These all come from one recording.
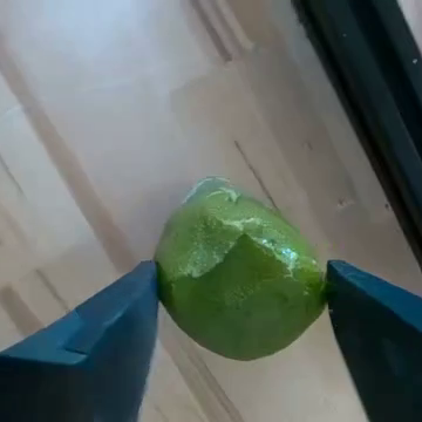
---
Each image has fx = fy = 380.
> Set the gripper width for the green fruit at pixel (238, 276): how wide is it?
~4.7 centimetres
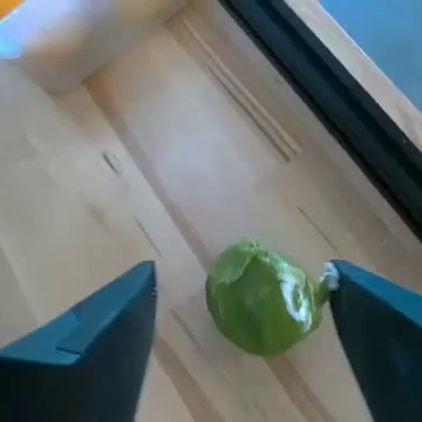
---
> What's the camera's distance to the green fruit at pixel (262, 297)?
~14.7 centimetres
